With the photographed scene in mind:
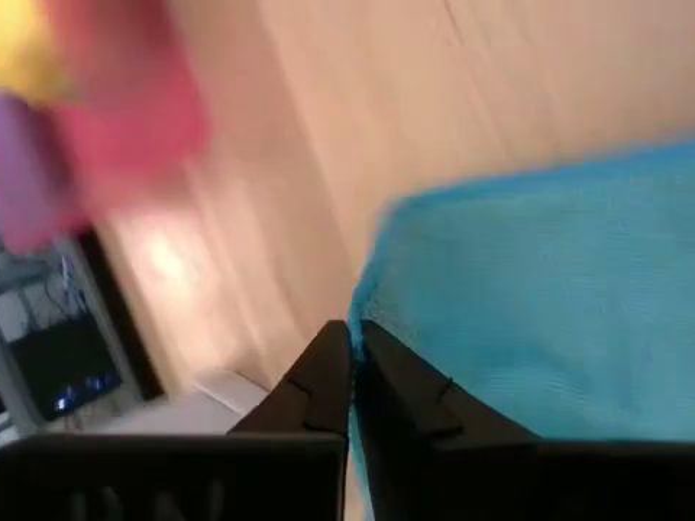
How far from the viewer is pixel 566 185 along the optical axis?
0.149 meters

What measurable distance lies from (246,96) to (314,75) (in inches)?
1.70

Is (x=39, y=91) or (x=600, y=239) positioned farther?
(x=39, y=91)

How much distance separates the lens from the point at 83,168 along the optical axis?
0.340 m

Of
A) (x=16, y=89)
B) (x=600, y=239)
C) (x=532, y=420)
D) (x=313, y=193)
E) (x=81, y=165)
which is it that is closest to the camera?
(x=600, y=239)

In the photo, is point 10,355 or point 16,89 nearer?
point 16,89

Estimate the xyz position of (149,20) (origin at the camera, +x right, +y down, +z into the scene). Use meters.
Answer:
(-0.098, -0.119, 0.225)

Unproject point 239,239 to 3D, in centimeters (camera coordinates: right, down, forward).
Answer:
(-5.9, -1.1, 25.3)

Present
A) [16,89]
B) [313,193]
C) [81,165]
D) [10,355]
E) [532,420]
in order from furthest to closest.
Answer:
1. [10,355]
2. [81,165]
3. [16,89]
4. [313,193]
5. [532,420]

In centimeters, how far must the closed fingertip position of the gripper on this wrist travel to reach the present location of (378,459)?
3.5

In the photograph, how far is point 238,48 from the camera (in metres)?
0.212

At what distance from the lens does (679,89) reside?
0.416 feet

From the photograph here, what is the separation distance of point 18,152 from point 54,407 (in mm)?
2504

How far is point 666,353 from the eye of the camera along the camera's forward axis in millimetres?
146

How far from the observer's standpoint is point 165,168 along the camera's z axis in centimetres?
27.5

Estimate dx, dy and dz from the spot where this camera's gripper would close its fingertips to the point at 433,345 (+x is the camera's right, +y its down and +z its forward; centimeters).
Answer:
(3.0, 1.1, 6.6)

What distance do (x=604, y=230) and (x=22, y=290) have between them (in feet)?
11.062

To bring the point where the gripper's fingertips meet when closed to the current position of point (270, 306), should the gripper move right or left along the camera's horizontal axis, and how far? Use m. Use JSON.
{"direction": "left", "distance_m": 0.044}

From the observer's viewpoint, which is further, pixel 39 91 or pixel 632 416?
pixel 39 91

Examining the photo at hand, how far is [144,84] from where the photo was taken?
0.215 metres

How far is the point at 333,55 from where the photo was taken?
184 mm

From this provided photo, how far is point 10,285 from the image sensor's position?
270.8 centimetres

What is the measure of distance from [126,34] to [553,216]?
0.201m

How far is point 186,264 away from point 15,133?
0.173 meters

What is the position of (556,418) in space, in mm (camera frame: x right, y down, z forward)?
(72, 55, 167)

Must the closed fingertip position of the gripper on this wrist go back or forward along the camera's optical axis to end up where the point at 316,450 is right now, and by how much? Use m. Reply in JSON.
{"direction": "back", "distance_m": 0.074}

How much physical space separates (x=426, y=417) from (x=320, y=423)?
1.4cm
